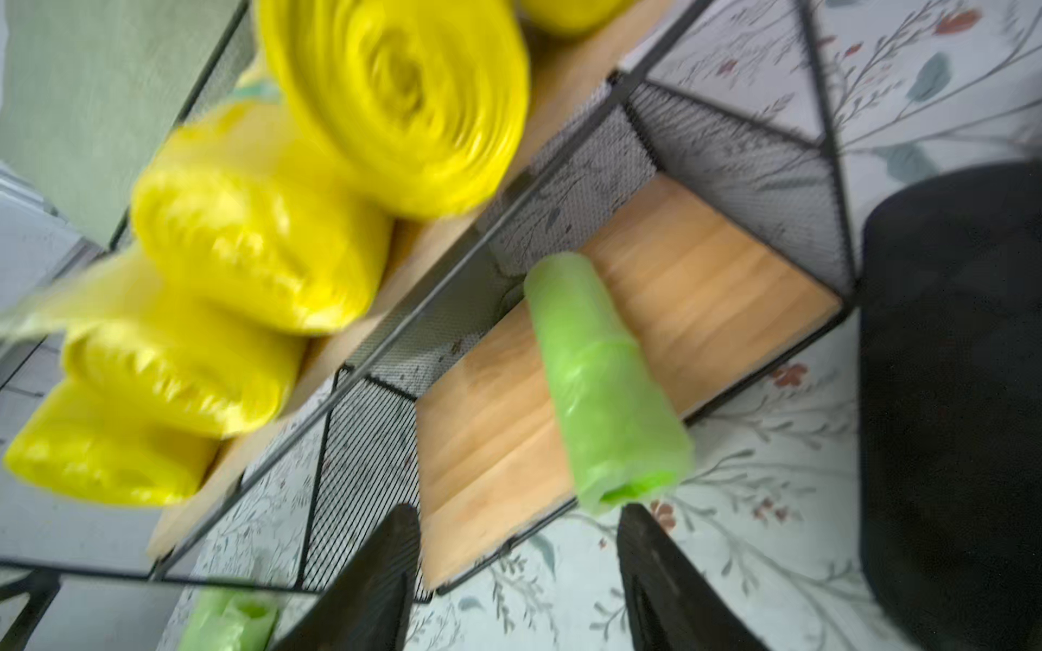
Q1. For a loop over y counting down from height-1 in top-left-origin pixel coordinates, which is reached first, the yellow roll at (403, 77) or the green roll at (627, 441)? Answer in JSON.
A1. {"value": "the green roll"}

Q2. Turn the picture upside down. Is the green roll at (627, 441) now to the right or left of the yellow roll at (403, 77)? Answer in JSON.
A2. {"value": "left"}

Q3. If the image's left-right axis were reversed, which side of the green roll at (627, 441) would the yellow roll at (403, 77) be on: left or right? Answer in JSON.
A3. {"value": "right"}

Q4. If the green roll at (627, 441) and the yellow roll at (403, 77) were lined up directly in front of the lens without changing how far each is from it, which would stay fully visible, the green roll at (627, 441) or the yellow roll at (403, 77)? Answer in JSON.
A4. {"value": "the yellow roll"}

